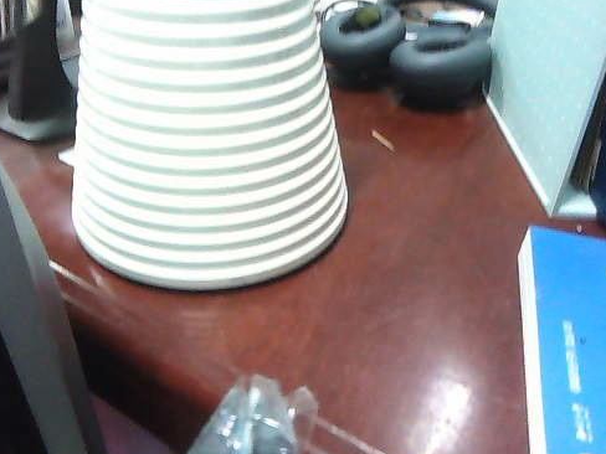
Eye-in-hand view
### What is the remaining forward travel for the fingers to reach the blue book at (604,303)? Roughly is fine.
About 14 cm.

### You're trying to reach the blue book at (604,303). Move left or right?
Right.

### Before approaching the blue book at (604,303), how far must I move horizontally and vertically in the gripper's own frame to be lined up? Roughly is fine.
15 cm right; 9 cm down.

